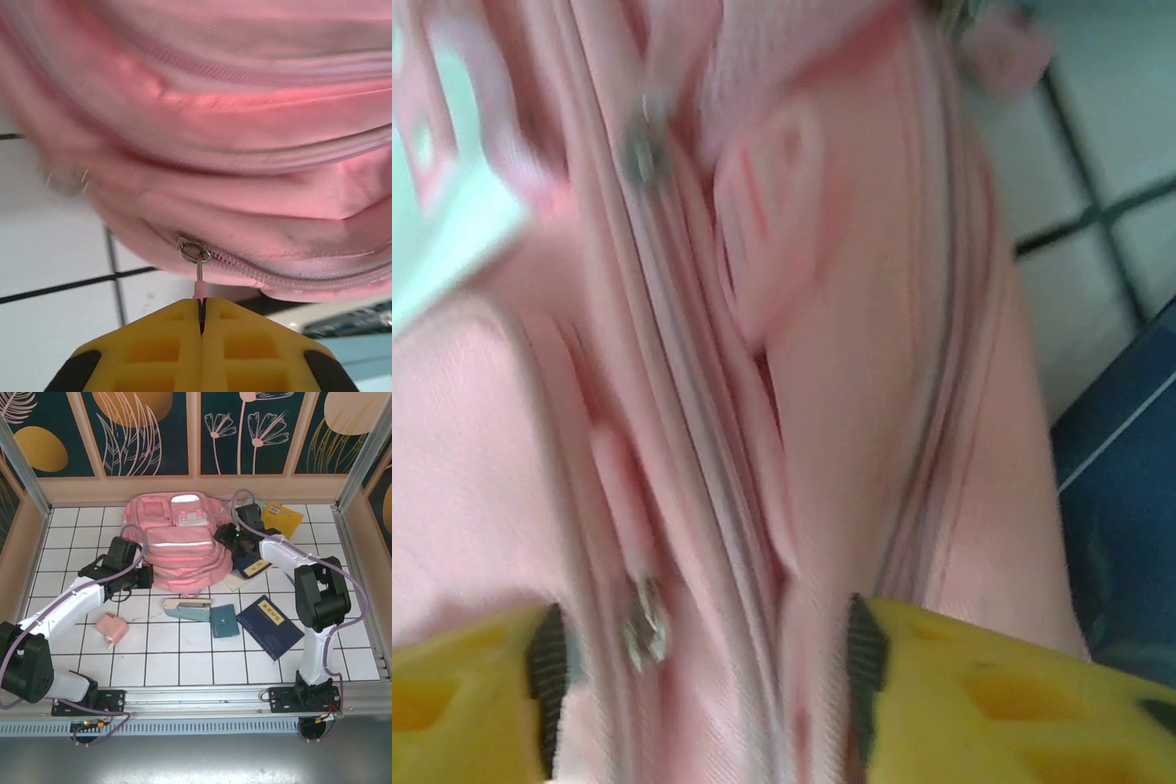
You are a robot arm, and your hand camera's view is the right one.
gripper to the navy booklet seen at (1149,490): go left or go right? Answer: right
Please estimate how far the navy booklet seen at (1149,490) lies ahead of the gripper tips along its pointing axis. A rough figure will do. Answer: 4 centimeters
